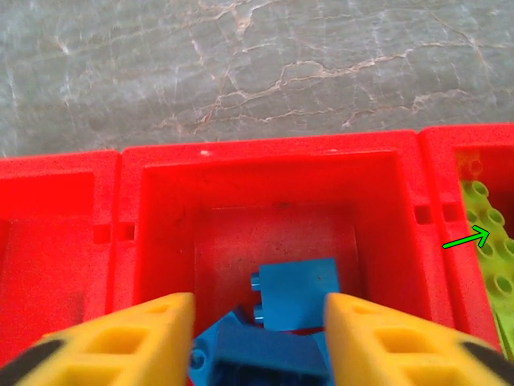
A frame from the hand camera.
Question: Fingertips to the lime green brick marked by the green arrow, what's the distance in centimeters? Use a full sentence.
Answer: From the fingertips, the distance to the lime green brick marked by the green arrow comes to 11.8 cm.

